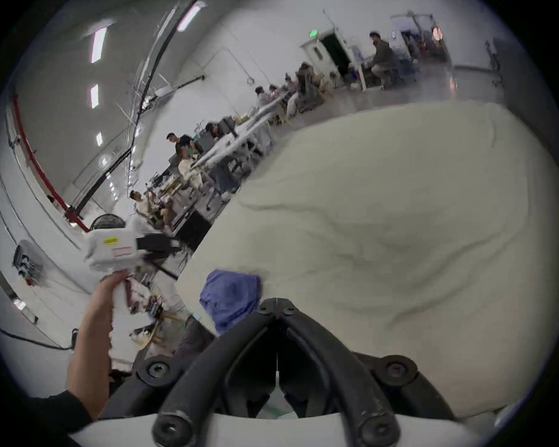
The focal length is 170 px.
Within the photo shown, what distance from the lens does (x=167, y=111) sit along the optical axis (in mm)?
6532

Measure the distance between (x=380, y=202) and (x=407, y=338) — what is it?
1.237 ft

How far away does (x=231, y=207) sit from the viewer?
1012mm

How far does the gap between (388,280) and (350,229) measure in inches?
7.36

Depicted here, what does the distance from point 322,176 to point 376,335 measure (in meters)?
0.62

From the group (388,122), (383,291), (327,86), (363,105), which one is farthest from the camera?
(327,86)

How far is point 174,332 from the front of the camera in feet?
4.25

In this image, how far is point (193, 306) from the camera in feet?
1.99

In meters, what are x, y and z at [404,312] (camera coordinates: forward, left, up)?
(0.255, -0.253, -0.178)

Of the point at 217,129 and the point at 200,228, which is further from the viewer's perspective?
the point at 217,129

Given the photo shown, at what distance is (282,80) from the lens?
5.36 metres

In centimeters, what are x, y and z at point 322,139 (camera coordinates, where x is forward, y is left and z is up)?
(97.1, -27.2, 52.7)

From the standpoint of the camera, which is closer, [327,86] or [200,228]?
[200,228]

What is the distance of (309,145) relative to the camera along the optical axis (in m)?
1.00

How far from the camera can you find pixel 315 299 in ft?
1.28

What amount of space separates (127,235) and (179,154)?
284.1 cm

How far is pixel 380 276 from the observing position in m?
0.34

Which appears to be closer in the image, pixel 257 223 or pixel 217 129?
pixel 257 223

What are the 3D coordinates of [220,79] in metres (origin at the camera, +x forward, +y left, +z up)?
(5.961, 2.748, 6.884)

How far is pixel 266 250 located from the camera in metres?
0.60

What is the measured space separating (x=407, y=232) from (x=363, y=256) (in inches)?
5.31

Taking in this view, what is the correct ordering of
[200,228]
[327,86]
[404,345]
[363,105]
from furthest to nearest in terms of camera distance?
[327,86] → [363,105] → [200,228] → [404,345]

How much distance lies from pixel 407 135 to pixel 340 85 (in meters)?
6.37
